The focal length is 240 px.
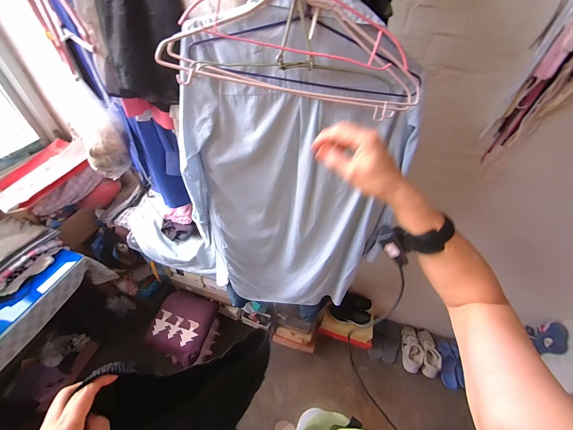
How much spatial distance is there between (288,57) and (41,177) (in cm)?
119.5

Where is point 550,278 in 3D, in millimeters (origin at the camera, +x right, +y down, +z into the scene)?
(1182, 286, 1084)

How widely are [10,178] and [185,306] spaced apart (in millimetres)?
959

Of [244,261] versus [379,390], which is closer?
[244,261]

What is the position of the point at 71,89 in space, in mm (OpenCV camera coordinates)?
(-1022, -594, 1151)

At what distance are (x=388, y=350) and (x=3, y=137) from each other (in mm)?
2386

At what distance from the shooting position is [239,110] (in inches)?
19.95

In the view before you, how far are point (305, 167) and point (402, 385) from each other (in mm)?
1454

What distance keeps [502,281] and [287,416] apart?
1.332 metres

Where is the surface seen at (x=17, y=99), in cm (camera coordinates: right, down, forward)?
(-117.5, -50.4, 106.0)

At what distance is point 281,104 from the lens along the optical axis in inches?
18.96

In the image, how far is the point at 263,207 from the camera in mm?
663

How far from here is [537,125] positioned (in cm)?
67.9

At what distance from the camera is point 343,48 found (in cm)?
41.6

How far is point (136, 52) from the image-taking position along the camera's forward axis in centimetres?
47.2

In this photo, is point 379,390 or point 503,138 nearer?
point 503,138

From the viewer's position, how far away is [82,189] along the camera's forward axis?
3.727ft

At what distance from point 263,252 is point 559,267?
4.129 feet

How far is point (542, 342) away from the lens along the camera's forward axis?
3.783ft

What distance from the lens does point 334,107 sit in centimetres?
47.1

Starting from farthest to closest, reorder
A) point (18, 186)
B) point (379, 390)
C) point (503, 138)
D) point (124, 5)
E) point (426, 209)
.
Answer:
point (379, 390)
point (18, 186)
point (503, 138)
point (124, 5)
point (426, 209)

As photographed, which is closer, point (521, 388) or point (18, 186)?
point (521, 388)

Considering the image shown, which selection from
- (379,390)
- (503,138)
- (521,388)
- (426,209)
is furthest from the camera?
(379,390)
